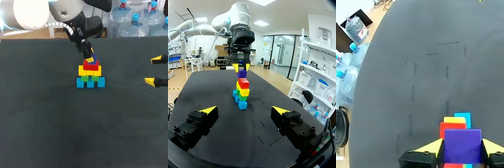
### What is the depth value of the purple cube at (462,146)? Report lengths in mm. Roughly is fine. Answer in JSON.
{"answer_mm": 89}

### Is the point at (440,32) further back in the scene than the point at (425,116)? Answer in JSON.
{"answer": true}

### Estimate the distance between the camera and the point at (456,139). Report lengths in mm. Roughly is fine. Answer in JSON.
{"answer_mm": 93}

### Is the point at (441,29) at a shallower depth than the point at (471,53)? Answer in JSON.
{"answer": false}

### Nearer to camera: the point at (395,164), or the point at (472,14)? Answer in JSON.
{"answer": "point at (395,164)"}

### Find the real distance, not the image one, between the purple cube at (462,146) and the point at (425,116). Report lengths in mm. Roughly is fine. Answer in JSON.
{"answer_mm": 193}

